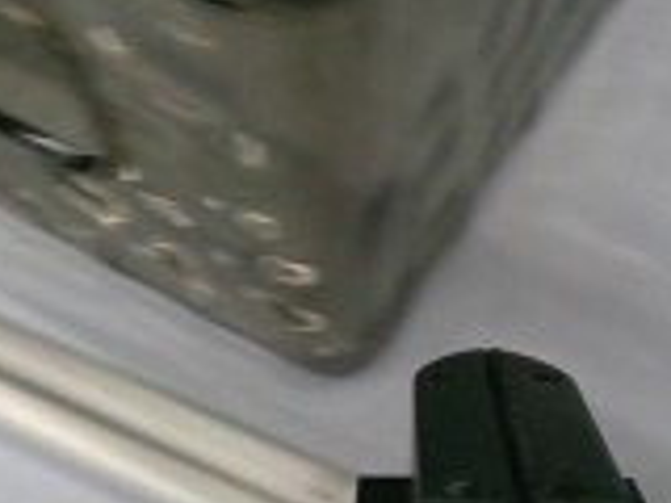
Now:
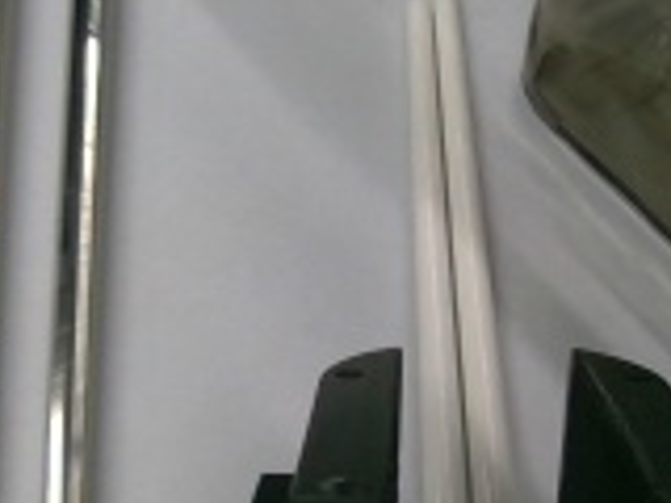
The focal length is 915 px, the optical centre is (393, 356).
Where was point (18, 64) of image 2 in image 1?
out of view
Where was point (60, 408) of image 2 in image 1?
out of view
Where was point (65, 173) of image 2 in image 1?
out of view
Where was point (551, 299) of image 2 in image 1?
out of view
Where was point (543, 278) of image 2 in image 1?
out of view
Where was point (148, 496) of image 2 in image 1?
out of view
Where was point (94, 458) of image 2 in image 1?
out of view
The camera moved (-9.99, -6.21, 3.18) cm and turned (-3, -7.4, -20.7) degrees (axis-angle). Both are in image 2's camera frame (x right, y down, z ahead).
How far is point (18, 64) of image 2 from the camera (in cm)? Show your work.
Match in image 1: out of view, so can't triangulate
Estimated depth ≈ 15.7 cm
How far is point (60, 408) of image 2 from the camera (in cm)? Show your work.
Match in image 1: out of view, so can't triangulate
Estimated depth ≈ 13.2 cm
